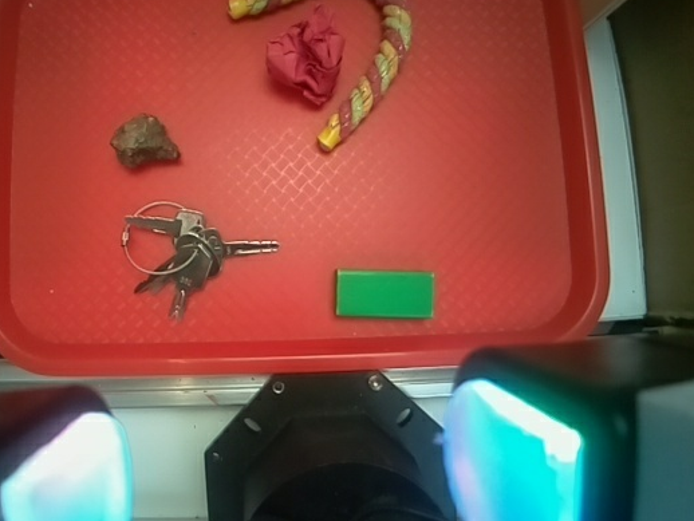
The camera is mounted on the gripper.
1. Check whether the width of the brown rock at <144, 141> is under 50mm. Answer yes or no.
Yes
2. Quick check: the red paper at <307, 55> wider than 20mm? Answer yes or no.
Yes
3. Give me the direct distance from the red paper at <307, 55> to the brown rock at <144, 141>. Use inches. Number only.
4.4
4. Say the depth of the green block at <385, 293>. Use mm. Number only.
277
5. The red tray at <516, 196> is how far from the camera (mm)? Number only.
290
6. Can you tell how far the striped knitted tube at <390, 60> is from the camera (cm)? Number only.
28.2
